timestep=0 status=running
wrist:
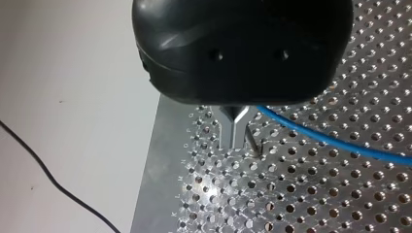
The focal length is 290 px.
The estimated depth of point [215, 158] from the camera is 337 millimetres.
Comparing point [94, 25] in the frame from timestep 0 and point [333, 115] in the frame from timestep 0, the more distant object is point [94, 25] in the frame from timestep 0.
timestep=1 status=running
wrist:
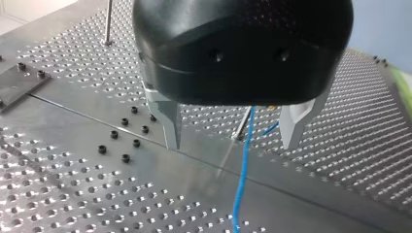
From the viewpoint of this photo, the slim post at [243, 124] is 443 millimetres away.
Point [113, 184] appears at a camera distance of 329 millimetres.
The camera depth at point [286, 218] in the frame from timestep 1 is 362 millimetres.
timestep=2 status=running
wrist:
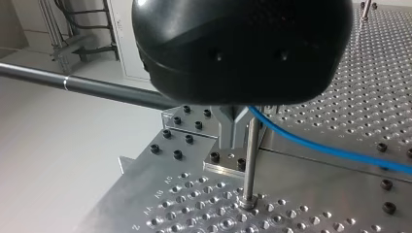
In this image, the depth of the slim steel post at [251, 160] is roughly 245 millimetres.
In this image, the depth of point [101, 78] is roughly 2003 millimetres.
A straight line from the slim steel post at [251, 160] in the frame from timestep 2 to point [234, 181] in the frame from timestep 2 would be 62 millimetres long.
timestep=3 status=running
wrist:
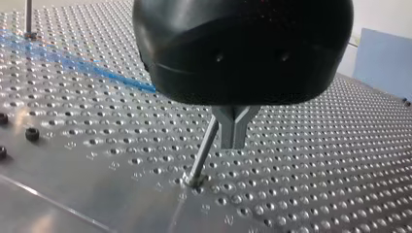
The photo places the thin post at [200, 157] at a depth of 236 millimetres.
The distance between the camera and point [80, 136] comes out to 252 millimetres.
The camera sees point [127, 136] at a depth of 273 millimetres.
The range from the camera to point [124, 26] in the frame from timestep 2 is 1772 millimetres.
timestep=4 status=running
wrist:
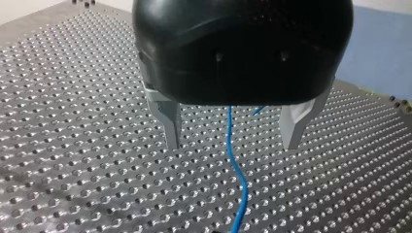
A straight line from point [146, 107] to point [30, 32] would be 269 millimetres long.
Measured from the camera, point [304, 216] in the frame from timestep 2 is 263 millimetres away.
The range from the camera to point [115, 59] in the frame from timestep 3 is 409 millimetres.
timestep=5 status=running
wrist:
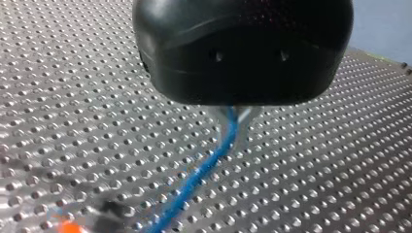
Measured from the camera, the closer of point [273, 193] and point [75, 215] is point [75, 215].
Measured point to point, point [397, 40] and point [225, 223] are 921 millimetres apart.
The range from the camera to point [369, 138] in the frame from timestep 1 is 566 millimetres.
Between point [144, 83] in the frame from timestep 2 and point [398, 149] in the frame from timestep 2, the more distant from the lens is point [144, 83] in the frame from timestep 2.
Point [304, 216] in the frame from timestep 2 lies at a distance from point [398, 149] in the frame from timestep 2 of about 159 millimetres.
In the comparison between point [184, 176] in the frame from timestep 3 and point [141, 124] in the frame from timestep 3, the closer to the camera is point [184, 176] in the frame from timestep 3.
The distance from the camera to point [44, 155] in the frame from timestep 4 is 311 millimetres.
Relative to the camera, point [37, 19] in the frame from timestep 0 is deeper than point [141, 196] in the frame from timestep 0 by 1338 millimetres.
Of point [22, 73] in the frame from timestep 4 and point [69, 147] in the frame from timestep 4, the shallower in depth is point [69, 147] in the frame from timestep 4.
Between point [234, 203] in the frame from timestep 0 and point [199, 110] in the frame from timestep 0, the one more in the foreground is point [234, 203] in the frame from timestep 0.
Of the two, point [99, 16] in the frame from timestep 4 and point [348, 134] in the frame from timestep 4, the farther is point [99, 16] in the frame from timestep 4.
